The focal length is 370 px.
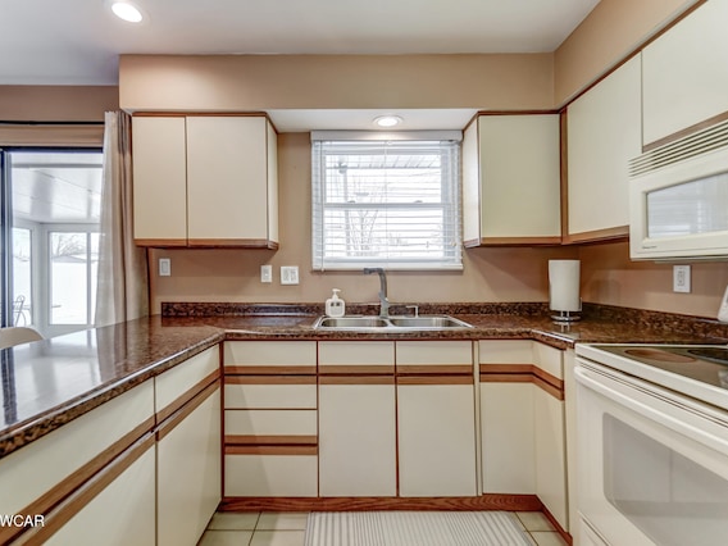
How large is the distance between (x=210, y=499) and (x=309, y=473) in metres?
0.44

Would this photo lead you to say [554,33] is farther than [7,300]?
No

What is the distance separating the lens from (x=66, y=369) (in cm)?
101

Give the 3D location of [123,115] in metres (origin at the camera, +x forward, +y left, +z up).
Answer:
(2.07, 1.37, 0.90)

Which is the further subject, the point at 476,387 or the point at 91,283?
the point at 91,283

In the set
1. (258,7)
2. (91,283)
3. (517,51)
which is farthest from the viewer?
(91,283)

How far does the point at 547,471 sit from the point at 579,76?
6.21 ft

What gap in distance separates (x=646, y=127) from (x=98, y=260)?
9.16 ft

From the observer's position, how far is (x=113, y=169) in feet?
6.82

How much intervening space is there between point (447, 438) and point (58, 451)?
1.52m

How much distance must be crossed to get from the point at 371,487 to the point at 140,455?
1.11 m

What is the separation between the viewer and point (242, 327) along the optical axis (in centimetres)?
186

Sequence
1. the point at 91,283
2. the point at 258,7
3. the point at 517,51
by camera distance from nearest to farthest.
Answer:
the point at 258,7 → the point at 517,51 → the point at 91,283

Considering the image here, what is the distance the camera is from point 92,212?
2.99 metres

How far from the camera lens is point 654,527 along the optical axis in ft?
3.50

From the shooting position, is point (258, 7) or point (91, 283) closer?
point (258, 7)

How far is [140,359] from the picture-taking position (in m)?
1.15

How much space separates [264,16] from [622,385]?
82.9 inches

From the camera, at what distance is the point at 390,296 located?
7.82 ft

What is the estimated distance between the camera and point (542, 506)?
69.3 inches

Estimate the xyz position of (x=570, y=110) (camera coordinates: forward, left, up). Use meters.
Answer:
(1.99, -1.11, 0.87)

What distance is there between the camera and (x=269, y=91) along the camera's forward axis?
2020 millimetres

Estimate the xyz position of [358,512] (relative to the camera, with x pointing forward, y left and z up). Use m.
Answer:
(1.77, 0.03, -1.15)
